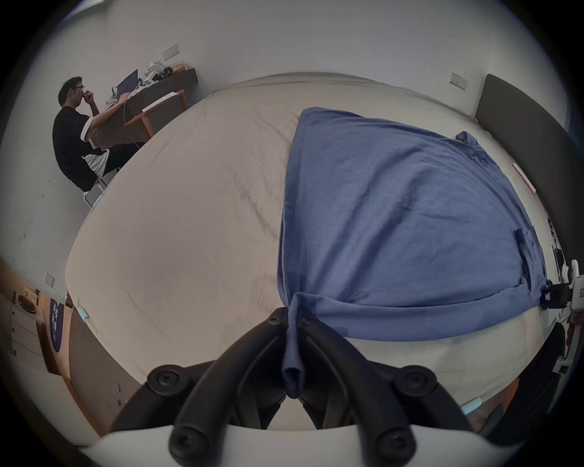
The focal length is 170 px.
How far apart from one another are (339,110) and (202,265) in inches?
18.44

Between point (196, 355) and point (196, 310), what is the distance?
50mm

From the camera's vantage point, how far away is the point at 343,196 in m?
0.219

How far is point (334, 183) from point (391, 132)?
0.277 meters

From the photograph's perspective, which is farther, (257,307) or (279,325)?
(257,307)

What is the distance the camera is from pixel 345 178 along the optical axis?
239mm

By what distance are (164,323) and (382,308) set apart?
23.5 cm

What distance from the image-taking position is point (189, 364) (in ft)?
0.412

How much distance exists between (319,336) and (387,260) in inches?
4.97

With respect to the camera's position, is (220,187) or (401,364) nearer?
(401,364)

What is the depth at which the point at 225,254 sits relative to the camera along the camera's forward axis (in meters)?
0.190

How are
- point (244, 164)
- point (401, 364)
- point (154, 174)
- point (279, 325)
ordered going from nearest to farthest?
point (279, 325) → point (401, 364) → point (244, 164) → point (154, 174)

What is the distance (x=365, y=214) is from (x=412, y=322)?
5.28 inches

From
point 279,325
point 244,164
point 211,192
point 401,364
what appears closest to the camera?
point 279,325

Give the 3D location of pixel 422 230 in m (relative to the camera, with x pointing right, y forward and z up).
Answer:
(0.168, 0.182, 0.005)

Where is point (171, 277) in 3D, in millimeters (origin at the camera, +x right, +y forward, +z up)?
(-153, 179, -55)

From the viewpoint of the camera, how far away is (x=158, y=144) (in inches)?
16.92

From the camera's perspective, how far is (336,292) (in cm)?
14.7

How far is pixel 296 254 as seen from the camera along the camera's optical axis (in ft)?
0.564

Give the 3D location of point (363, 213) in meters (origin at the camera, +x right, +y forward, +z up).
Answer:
(0.089, 0.201, 0.026)

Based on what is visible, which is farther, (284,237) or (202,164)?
(202,164)

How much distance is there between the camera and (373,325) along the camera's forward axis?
0.128 meters

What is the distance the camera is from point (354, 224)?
19.2 centimetres
